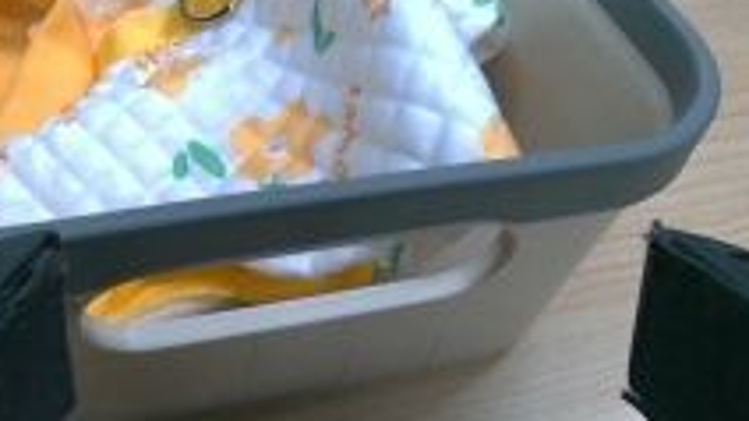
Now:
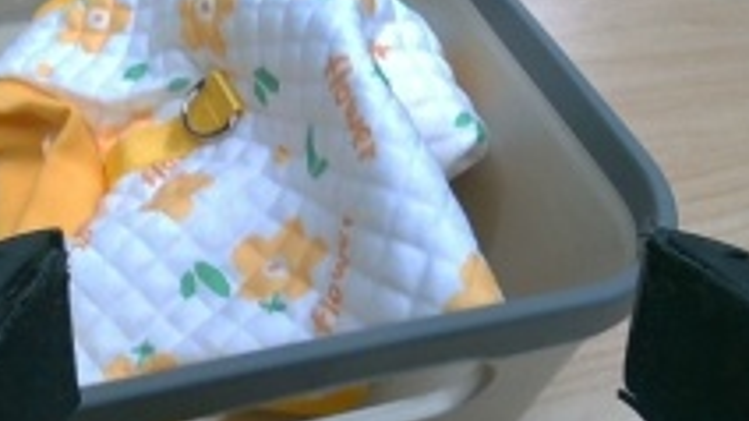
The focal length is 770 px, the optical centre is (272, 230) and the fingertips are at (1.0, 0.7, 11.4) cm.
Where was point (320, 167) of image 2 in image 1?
[326, 40]
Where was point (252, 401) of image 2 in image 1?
[249, 254]
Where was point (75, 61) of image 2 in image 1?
out of view
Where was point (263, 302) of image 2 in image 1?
[261, 182]
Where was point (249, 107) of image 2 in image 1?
out of view
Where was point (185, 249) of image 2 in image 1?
[178, 128]
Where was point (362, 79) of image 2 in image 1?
out of view
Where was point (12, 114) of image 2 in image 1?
out of view
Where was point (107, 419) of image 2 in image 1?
[92, 259]
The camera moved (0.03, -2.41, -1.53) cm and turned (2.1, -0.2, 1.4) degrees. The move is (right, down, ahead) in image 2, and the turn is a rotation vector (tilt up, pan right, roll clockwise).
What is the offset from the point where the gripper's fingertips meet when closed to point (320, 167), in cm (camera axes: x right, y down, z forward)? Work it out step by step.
Match in image 1: (326, 40)
Lens distortion: small
Without the rotation = (326, 40) rotated by (-2.1, 0.2, -1.4) degrees = (324, 68)
Shift in y = 68 - 167 = -99 px
Pixels from centre = 68 - 230 = -162 px
Depth = (focal length × move down - pixels from centre × move ahead) / shift = (770 × (-2.41) - (-162) × (-1.53)) / (-99) = (-1855.7 - 247.86) / (-99) = -2103.56 / (-99) = 21.2 cm
Right of the camera = (x - centre x) × depth / focal length = (320 - 272) × 21.2 / 770 = 1.3 cm
Down from the camera = (y - centre y) × depth / focal length = (167 - 230) × 21.2 / 770 = -1.7 cm
Offset = (right, down, depth) - fingertips = (1.3, -1.7, 21.2) - (1.0, 0.7, 11.4) = (0.3, -2.4, 9.8) cm
Between the fingers? no
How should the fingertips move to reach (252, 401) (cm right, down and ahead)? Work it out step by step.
Match in image 1: (249, 254)
Lens distortion: small
Without the rotation = (249, 254) rotated by (-2.1, 0.2, -1.4) degrees = (253, 283)
Shift in y = 283 - 401 = -118 px
Pixels from centre = 283 - 230 = 53 px
Depth = (focal length × move down - pixels from centre × move ahead) / shift = (770 × (-2.41) - 53 × (-1.53)) / (-118) = (-1855.7 - (-81.09)) / (-118) = -1774.61 / (-118) = 15.0 cm
Right of the camera = (x - centre x) × depth / focal length = (252 - 272) × 15.0 / 770 = -0.4 cm
Down from the camera = (y - centre y) × depth / focal length = (401 - 230) × 15.0 / 770 = 3.3 cm
Offset = (right, down, depth) - fingertips = (-0.4, 3.3, 15.0) - (1.0, 0.7, 11.4) = (-1.4, 2.6, 3.6) cm
Between the fingers? no
